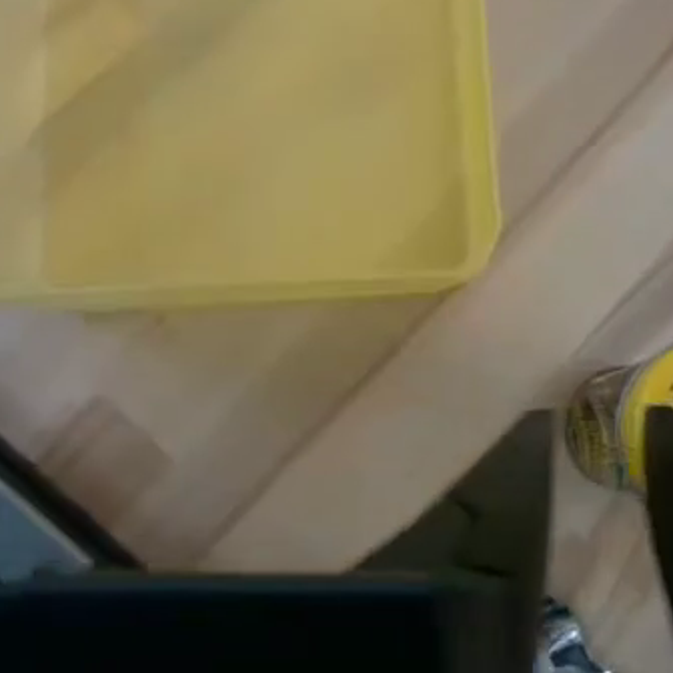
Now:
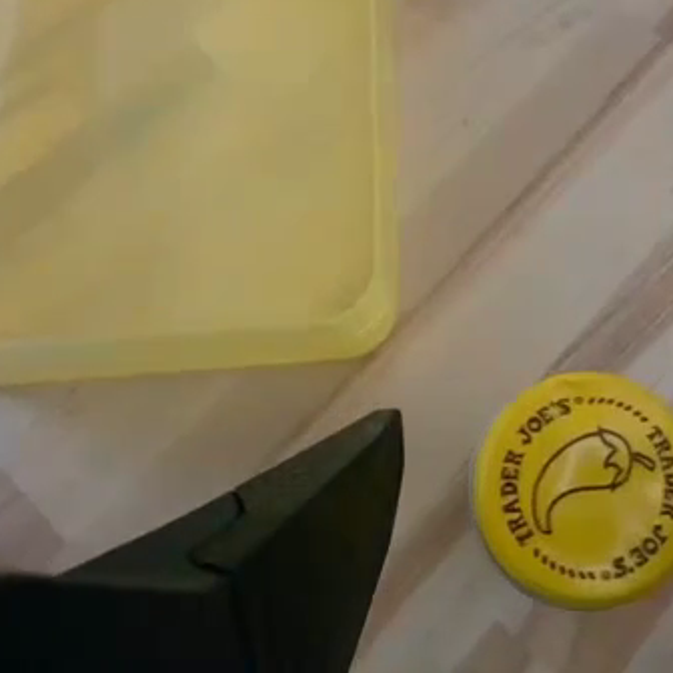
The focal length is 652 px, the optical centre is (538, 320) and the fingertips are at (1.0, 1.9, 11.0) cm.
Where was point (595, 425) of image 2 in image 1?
out of view
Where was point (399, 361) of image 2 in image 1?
[478, 296]
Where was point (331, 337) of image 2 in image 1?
[424, 283]
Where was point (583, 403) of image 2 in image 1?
out of view
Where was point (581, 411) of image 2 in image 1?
out of view
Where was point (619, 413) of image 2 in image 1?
out of view
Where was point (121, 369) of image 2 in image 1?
[215, 301]
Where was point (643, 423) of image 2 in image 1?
out of view
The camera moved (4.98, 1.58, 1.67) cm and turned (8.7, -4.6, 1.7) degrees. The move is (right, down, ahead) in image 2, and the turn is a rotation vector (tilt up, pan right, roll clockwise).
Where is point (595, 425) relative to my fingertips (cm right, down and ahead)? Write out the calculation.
In image 1: out of view, so can't triangulate
Depth by eye ≈ 13.5 cm
Right of the camera = (x − centre x) × depth ÷ focal length = (595 − 538) × 13.5 ÷ 652 = 1.2 cm
Down from the camera = (y − centre y) × depth ÷ focal length = (425 − 320) × 13.5 ÷ 652 = 2.2 cm
Offset = (right, down, depth) − fingertips = (1.2, 2.2, 13.5) − (1.0, 1.9, 11.0) = (0.2, 0.3, 2.5) cm
Is that point where the fingertips would close? no
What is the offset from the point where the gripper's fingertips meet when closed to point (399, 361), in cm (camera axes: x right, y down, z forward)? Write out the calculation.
In image 1: (478, 296)
Lens distortion: small
With the camera's turn undone = (478, 296) rotated by (-8.7, 4.6, -1.7) degrees = (531, 396)
Disparity in x = 531 − 399 = 132 px
Pixels from centre = 531 − 538 = -7 px
Depth = (focal length × move right − pixels from centre × move ahead) ÷ disparity = (652 × 4.98 − (-7) × 1.67) ÷ 132 = (3246.96 − (-11.69)) ÷ 132 = 3258.65 ÷ 132 = 24.7 cm
Right of the camera = (x − centre x) × depth ÷ focal length = (399 − 538) × 24.7 ÷ 652 = -5.3 cm
Down from the camera = (y − centre y) × depth ÷ focal length = (361 − 320) × 24.7 ÷ 652 = 1.6 cm
Offset = (right, down, depth) − fingertips = (-5.3, 1.6, 24.7) − (1.0, 1.9, 11.0) = (-6.3, -0.3, 13.7) cm
Is that point where the fingertips would close? no
